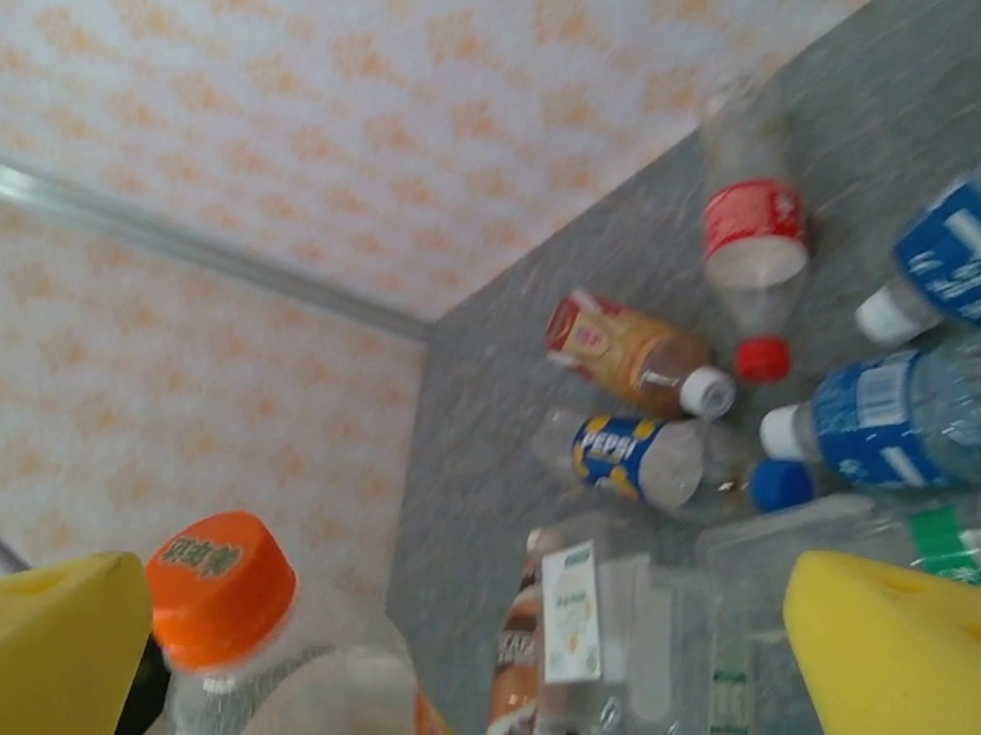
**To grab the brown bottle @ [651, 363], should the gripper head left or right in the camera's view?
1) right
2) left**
1

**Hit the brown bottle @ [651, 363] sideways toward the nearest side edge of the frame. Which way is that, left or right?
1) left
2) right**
2

